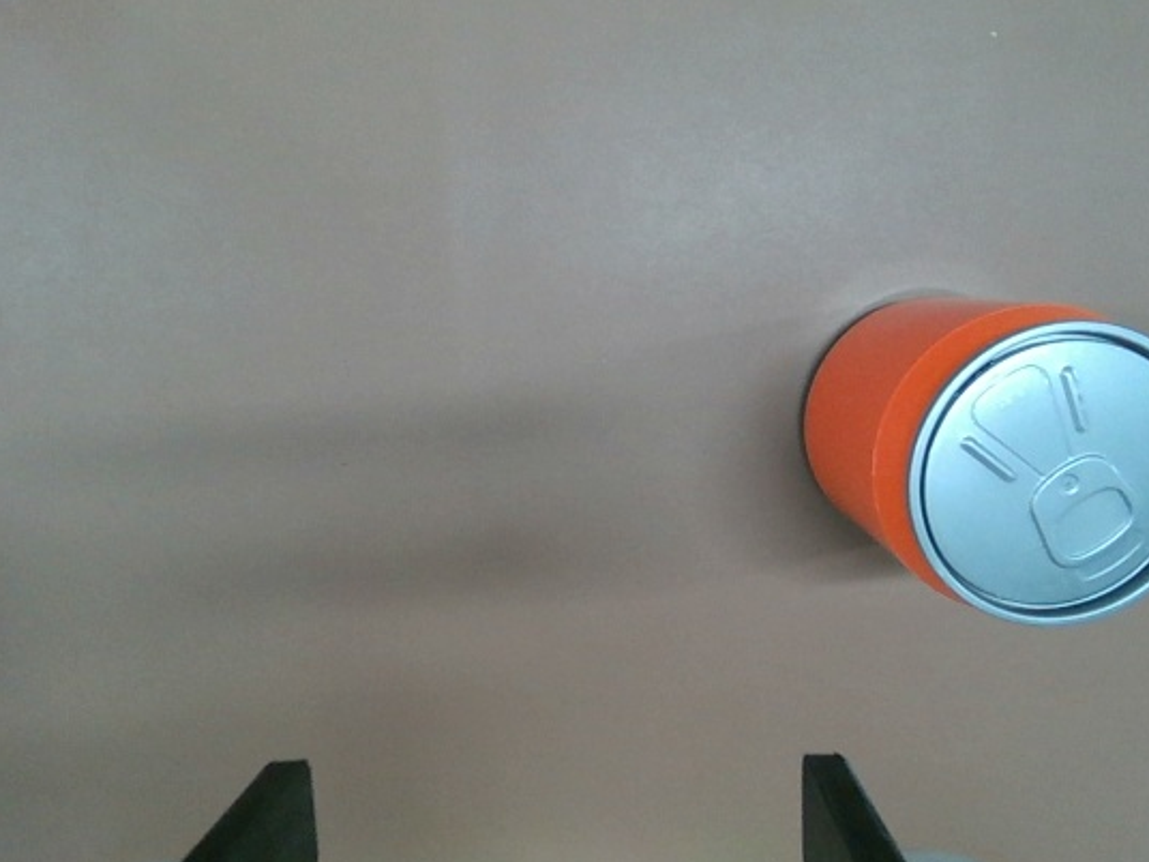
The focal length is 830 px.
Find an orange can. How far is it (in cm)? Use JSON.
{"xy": [1021, 447], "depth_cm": 43.2}
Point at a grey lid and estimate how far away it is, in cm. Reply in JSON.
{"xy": [1064, 474], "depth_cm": 43.4}
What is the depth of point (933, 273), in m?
0.608
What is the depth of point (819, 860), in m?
0.145
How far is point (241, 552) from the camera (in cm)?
65.6
